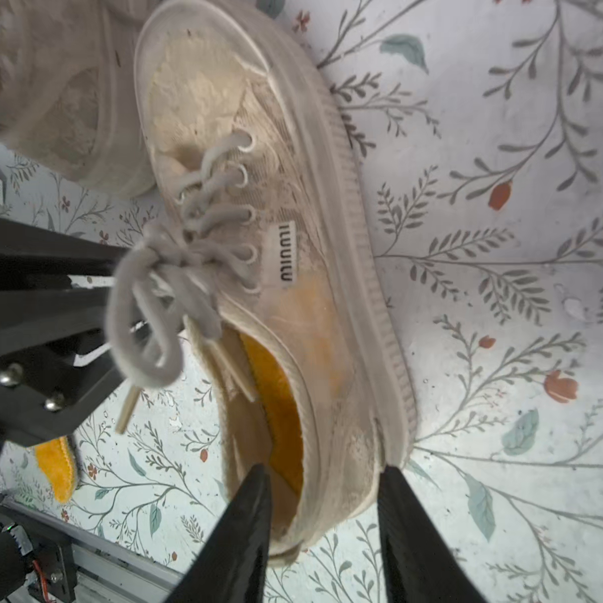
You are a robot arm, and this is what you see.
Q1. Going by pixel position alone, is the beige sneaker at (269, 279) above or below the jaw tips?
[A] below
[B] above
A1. B

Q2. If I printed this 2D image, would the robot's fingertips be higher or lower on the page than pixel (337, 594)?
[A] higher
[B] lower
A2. A

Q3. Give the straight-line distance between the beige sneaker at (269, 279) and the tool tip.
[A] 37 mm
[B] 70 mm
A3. B

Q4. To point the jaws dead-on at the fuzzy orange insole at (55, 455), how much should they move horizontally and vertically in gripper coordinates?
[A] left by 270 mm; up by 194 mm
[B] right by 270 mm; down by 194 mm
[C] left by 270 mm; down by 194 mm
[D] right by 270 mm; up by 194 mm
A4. C

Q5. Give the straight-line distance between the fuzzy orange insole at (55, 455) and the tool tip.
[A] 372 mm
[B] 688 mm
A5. A

